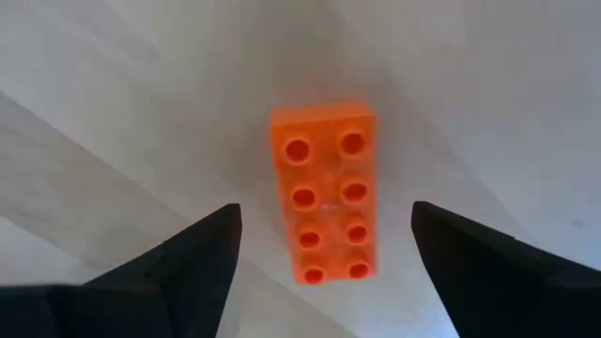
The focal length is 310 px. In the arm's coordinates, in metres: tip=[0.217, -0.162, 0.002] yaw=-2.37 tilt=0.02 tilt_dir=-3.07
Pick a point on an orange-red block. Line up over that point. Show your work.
Orange-red block: at (323, 192)
Spot straight below the gripper: (329, 218)
Offset right in the picture: about -0.003 m
Offset up in the picture: about 0.013 m
Picture right, in the arm's axes = (cos(yaw), sin(yaw)) = (cos(-2.37), sin(-2.37)) = (-0.717, -0.697)
Picture up, in the arm's axes = (-sin(yaw), cos(yaw)) = (0.697, -0.717)
Move = offset right * picture right + offset up * picture up = -0.003 * (-0.717, -0.697) + 0.013 * (0.697, -0.717) = (0.011, -0.007) m
Target = tip + move = (0.217, -0.162) + (0.011, -0.007) = (0.228, -0.169) m
Distance to move = sqrt(0.011^2 + (-0.007)^2) = 0.013 m
Already lined up (within 0.02 m)? 0.013 < 0.02, so yes
